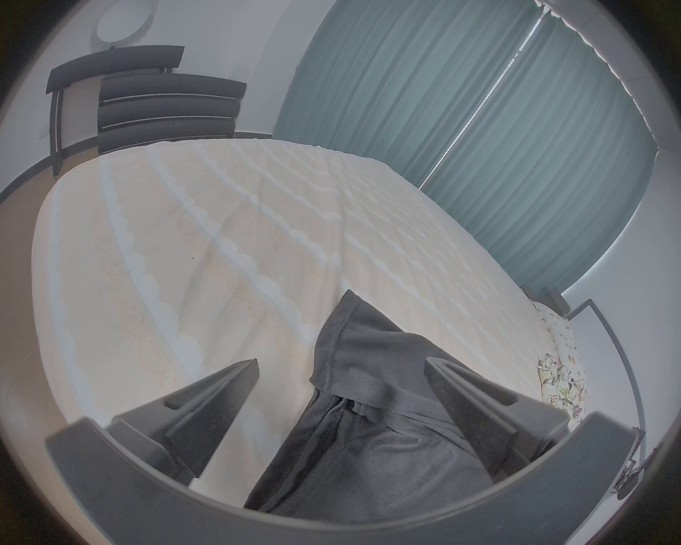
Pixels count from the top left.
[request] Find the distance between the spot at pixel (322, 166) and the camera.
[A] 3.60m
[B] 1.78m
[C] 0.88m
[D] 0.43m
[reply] D
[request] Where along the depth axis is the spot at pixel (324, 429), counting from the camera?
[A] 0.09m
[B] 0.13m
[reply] A
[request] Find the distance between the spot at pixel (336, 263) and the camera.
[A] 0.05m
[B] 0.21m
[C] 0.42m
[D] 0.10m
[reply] B
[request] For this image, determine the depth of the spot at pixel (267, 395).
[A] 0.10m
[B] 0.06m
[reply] A
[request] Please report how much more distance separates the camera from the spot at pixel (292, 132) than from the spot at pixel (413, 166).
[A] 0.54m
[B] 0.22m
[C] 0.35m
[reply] C
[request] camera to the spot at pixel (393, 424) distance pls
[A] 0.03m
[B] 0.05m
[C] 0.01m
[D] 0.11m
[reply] D
